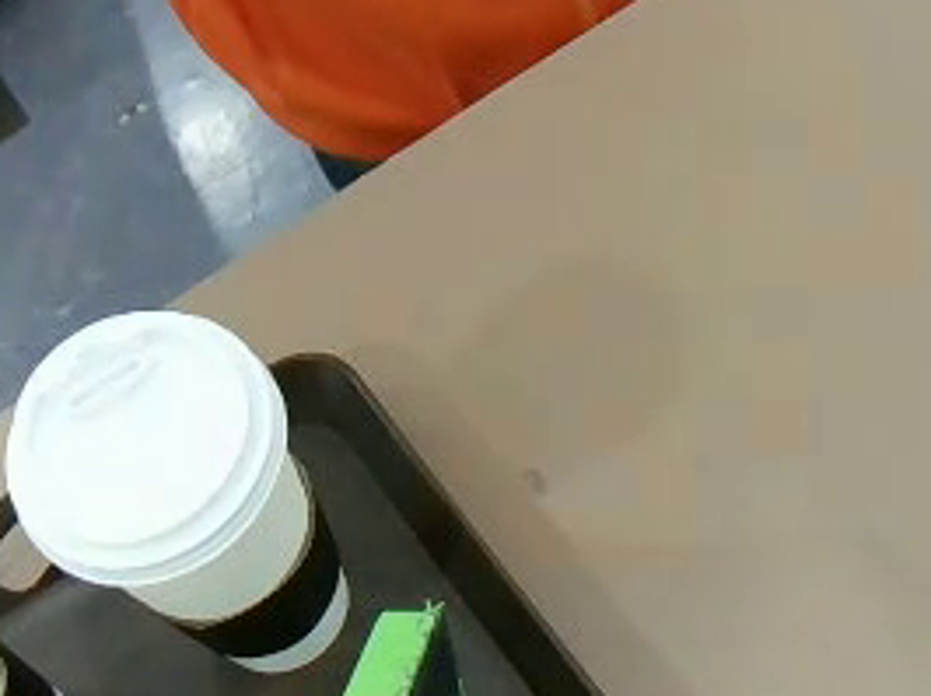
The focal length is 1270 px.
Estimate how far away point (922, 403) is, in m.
0.526
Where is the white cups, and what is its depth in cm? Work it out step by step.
Position in the image: (180, 480)
Edge pixels: (133, 596), (258, 361)
Span in pixels = √((258 − 133)² + (596 − 361)²) = 266 px
Physical span ≈ 8.3 cm
Distance from the camera = focal length × physical span / span in pixels = 1270 × 8.3 / 266 = 39.6 cm
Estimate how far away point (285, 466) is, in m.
0.406
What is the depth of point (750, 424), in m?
0.534
